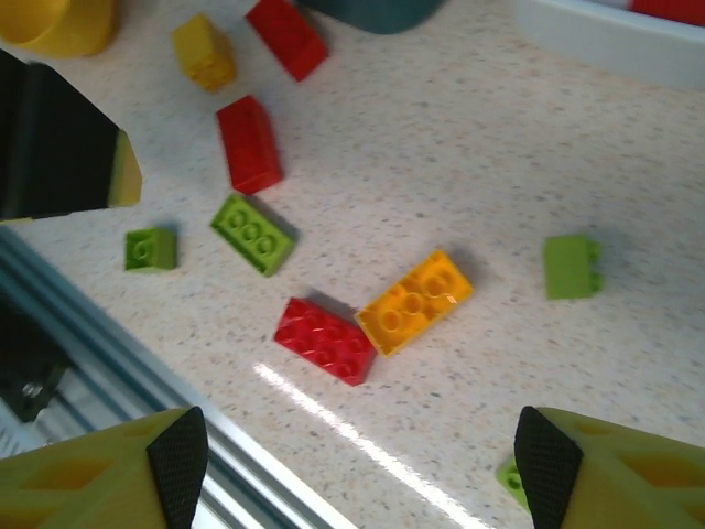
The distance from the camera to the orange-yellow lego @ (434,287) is 24.6cm.
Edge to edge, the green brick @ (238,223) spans 3.2cm.
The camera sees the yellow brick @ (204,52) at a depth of 31.6cm.
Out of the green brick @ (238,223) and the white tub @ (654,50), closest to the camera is the white tub.
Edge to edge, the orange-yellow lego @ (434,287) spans 3.1cm.
